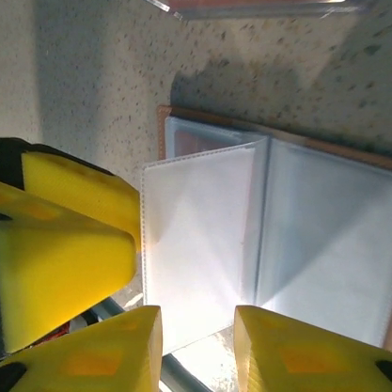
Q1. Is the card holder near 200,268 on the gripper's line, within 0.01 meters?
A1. No.

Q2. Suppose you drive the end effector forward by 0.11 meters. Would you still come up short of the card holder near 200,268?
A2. No.

